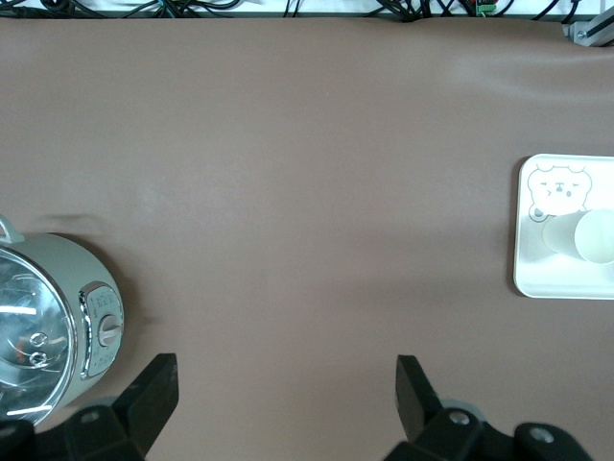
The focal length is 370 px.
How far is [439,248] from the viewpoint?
57.5 centimetres

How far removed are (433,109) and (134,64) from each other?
0.455 metres

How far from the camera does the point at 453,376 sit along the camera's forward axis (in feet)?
1.908

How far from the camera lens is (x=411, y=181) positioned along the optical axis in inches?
22.43

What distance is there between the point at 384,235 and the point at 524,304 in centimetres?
24.9

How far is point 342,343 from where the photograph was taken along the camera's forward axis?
0.575 meters

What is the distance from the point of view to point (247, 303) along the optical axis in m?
0.569

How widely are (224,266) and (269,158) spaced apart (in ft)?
0.580

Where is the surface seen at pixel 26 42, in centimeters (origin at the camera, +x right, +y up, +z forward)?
(-41.8, 28.3, 54.5)

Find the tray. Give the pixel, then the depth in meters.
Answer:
(560, 280), 0.580 meters

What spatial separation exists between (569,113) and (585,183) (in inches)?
4.41

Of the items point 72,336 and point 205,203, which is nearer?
point 72,336

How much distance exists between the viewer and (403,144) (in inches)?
22.34

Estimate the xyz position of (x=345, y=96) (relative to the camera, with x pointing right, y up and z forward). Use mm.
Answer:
(54, 209, 562)

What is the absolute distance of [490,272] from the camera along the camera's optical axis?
0.578 metres

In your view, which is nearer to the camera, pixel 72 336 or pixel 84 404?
pixel 72 336

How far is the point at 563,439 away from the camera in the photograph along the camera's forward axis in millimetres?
93

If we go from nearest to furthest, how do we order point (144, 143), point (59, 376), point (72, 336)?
1. point (72, 336)
2. point (59, 376)
3. point (144, 143)
